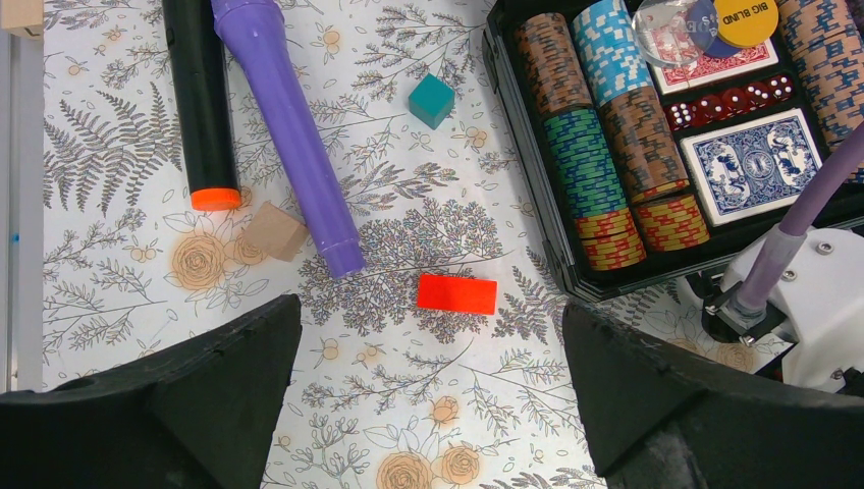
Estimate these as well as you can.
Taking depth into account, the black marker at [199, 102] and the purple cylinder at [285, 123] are 67 millimetres apart.
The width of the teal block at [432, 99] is 30 millimetres.
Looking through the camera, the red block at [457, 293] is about 306 millimetres away.
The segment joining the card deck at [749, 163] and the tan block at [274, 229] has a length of 335 millimetres.
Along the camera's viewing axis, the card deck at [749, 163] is 307 millimetres out.
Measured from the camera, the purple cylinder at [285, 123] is 305 millimetres away.
